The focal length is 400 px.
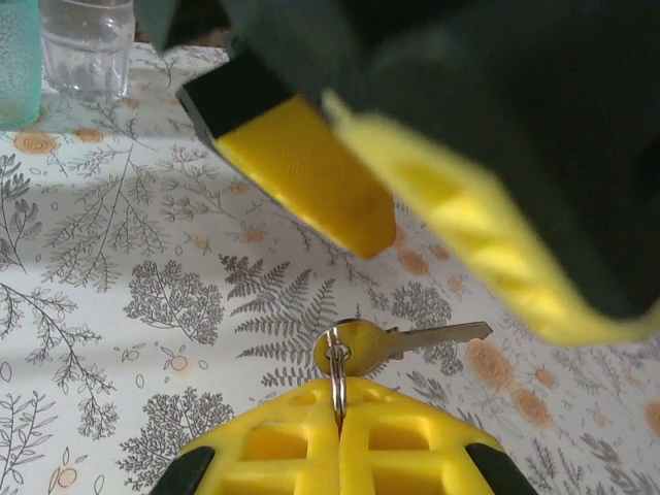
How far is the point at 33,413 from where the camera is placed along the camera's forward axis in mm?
195

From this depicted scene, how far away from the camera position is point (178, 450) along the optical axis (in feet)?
0.674

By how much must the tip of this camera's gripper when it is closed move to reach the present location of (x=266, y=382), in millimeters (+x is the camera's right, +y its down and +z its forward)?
(-42, 47, 153)

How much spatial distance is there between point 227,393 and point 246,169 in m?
0.166

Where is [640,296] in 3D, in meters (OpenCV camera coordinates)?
(0.029, 0.005, 0.038)

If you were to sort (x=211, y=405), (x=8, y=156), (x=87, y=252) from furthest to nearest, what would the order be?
1. (x=8, y=156)
2. (x=87, y=252)
3. (x=211, y=405)

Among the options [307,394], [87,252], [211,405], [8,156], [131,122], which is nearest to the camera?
[307,394]

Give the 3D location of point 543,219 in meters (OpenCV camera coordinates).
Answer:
(0.017, -0.002, 0.033)

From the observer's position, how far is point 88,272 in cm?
25.5

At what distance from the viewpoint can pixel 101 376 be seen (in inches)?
8.53

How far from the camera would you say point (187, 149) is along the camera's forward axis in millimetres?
370

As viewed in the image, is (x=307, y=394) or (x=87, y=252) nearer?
(x=307, y=394)

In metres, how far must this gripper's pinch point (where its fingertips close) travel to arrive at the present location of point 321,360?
0.010

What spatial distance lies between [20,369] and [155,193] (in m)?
0.157

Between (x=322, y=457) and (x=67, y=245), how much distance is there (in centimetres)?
26.8

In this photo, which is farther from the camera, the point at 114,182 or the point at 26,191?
the point at 114,182

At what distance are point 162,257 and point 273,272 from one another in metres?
0.080

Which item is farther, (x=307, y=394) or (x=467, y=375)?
(x=467, y=375)

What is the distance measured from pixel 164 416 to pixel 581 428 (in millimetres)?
297

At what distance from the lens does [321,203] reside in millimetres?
123

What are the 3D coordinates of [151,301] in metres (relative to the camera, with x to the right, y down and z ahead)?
(-0.116, 0.035, 0.256)

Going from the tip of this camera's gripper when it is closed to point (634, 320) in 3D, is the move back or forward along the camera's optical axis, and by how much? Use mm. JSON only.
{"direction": "back", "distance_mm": 54}

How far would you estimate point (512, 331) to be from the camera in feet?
1.152

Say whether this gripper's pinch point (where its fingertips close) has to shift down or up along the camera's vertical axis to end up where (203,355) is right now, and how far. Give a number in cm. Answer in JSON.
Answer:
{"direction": "down", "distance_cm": 3.0}

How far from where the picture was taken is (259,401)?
9.31 inches

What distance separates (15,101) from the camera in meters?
0.303

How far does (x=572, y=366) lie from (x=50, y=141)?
1.560 feet
